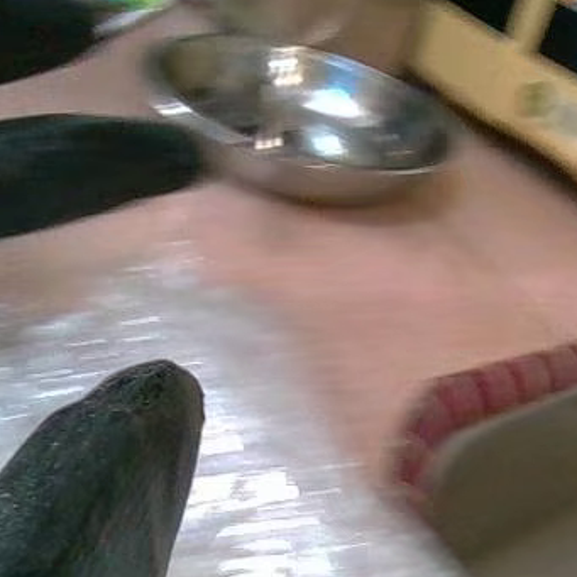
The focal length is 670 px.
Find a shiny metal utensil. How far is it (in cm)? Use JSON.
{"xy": [305, 124], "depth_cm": 38.0}
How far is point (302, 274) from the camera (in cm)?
27.3
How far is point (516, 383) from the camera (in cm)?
26.0
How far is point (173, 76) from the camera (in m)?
0.349
